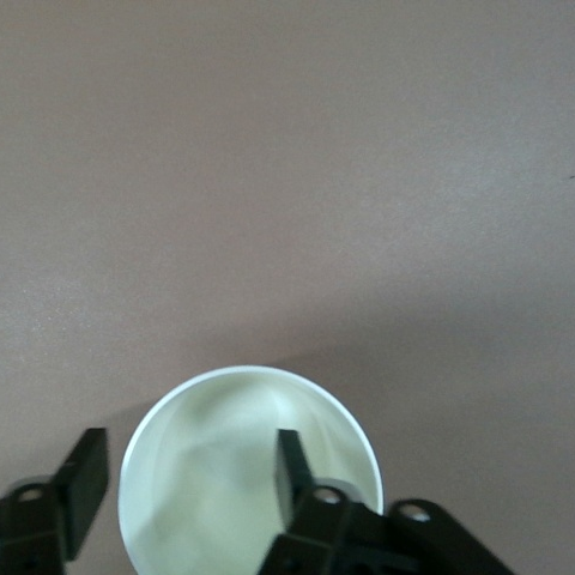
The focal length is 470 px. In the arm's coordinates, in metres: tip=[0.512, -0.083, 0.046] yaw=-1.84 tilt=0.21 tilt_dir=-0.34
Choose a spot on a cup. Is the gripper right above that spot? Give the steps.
Cup: pixel (198, 506)
Going straight down, the gripper lands at: (194, 447)
Error right in the picture ≈ 0.002 m
Error up in the picture ≈ -0.021 m
Picture right, in the arm's axes = (cos(yaw), sin(yaw)) = (cos(-1.84), sin(-1.84)) = (-0.266, -0.964)
Picture up, in the arm's axes = (-sin(yaw), cos(yaw)) = (0.964, -0.266)
Move = error right × picture right + error up × picture up = 0.002 × (-0.266, -0.964) + (-0.021) × (0.964, -0.266) = (-0.021, 0.004) m
Target = tip + move = (0.512, -0.083) + (-0.021, 0.004) = (0.491, -0.079) m
Length of the move = √((-0.021)² + 0.004²) = 0.021 m
Lined up (within 0.02 m)? 0.021 ≥ 0.02, so no
